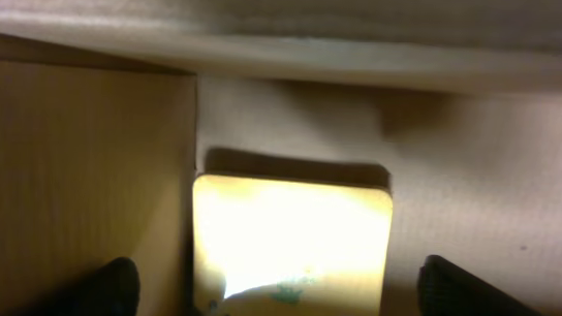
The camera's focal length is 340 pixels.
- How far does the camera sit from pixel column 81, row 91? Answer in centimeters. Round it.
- Approximately 7 cm.
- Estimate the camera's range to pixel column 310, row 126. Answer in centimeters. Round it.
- Approximately 14 cm.
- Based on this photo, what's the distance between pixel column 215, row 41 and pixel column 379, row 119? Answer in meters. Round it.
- Approximately 0.10 m.
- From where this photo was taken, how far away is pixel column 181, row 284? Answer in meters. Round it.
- Approximately 0.14 m.
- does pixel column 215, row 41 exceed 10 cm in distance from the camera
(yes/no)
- No.
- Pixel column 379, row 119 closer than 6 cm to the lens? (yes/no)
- No.
